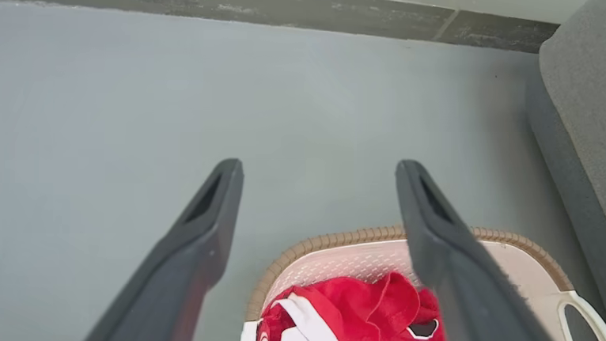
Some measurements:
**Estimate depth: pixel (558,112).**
around 19.1 inches

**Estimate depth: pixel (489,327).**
around 2.5 inches

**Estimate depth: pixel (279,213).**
around 17.4 inches

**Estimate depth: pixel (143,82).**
around 18.3 inches

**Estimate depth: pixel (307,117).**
around 19.9 inches

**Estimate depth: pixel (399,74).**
around 22.8 inches

